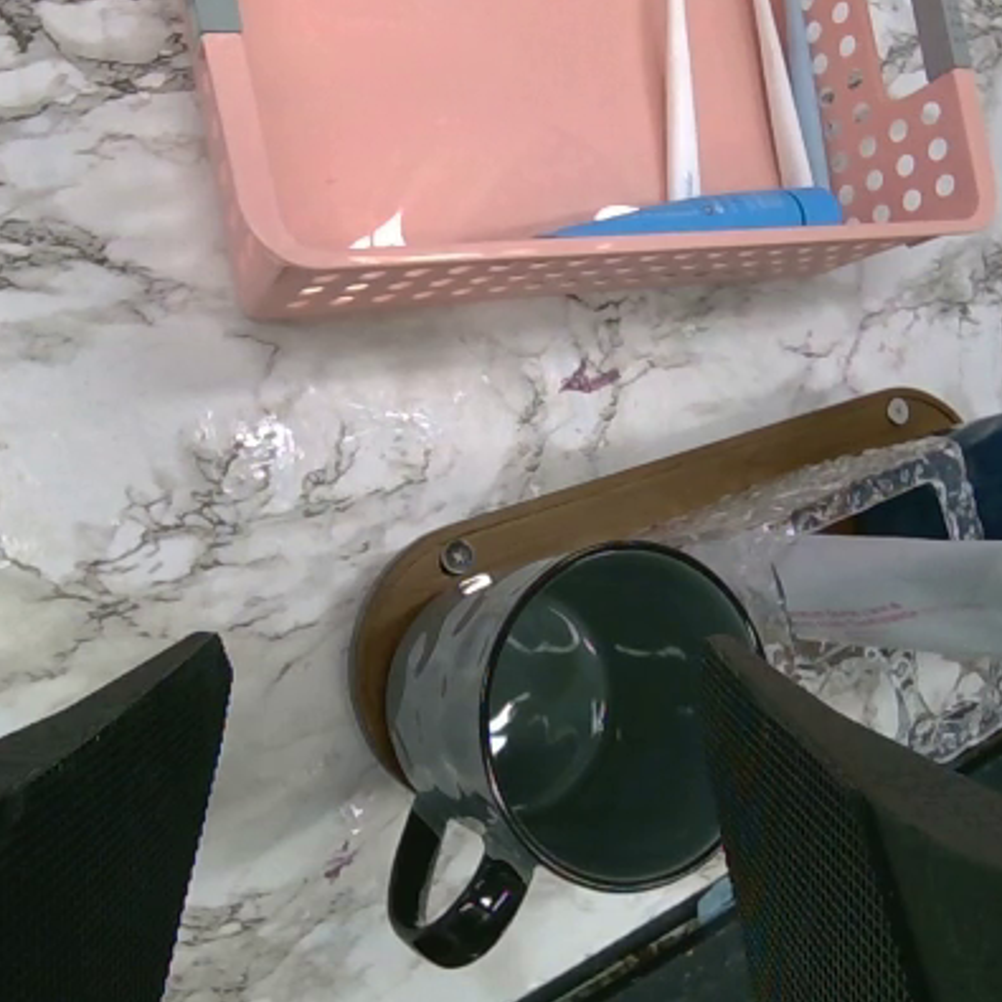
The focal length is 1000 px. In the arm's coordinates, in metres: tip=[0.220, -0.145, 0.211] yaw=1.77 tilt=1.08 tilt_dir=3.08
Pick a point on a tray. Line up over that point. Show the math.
Tray: at (625, 506)
Spot straight below the gripper: (229, 669)
Error right in the picture ~ 0.137 m
Error up in the picture ~ 0.060 m
Picture right, in the arm's axes = (cos(yaw), sin(yaw)) = (cos(1.77), sin(1.77)) = (-0.198, 0.980)
Picture up, in the arm's axes = (-sin(yaw), cos(yaw)) = (-0.980, -0.198)
Move = error right * picture right + error up * picture up = 0.137 * (-0.198, 0.980) + 0.060 * (-0.980, -0.198) = (-0.086, 0.122) m
Goal = tip + move = (0.220, -0.145) + (-0.086, 0.122) = (0.134, -0.023) m
Distance to move = sqrt((-0.086)**2 + 0.122**2) = 0.149 m
Lined up before moving (within 0.02 m)? 0.149 >= 0.02, so no
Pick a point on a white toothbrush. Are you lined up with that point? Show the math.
White toothbrush: at (681, 77)
Spot straight below the gripper: (229, 669)
Error right in the picture ~ 0.169 m
Error up in the picture ~ 0.243 m
Picture right, in the arm's axes = (cos(yaw), sin(yaw)) = (cos(1.77), sin(1.77)) = (-0.198, 0.980)
Picture up, in the arm's axes = (-sin(yaw), cos(yaw)) = (-0.980, -0.198)
Move = error right * picture right + error up * picture up = 0.169 * (-0.198, 0.980) + 0.243 * (-0.980, -0.198) = (-0.272, 0.118) m
Goal = tip + move = (0.220, -0.145) + (-0.272, 0.118) = (-0.052, -0.027) m
Distance to move = sqrt((-0.272)**2 + 0.118**2) = 0.296 m
Lined up (within 0.02 m)? 0.296 >= 0.02, so no
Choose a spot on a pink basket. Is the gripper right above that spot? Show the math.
Pink basket: at (437, 82)
Spot straight below the gripper: (229, 669)
Error right in the picture ~ 0.067 m
Error up in the picture ~ 0.220 m
Picture right, in the arm's axes = (cos(yaw), sin(yaw)) = (cos(1.77), sin(1.77)) = (-0.198, 0.980)
Picture up, in the arm's axes = (-sin(yaw), cos(yaw)) = (-0.980, -0.198)
Move = error right * picture right + error up * picture up = 0.067 * (-0.198, 0.980) + 0.220 * (-0.980, -0.198) = (-0.229, 0.022) m
Goal = tip + move = (0.220, -0.145) + (-0.229, 0.022) = (-0.009, -0.123) m
Distance to move = sqrt((-0.229)**2 + 0.022**2) = 0.230 m
Lined up (within 0.02 m)? 0.230 >= 0.02, so no
